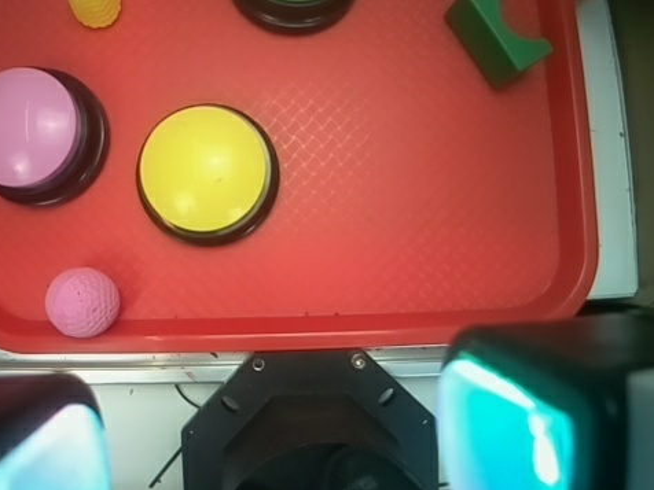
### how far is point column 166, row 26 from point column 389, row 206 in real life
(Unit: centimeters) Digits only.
18.3

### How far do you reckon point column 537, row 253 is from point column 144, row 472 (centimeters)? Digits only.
28.4

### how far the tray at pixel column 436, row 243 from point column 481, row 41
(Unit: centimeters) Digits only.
12.8

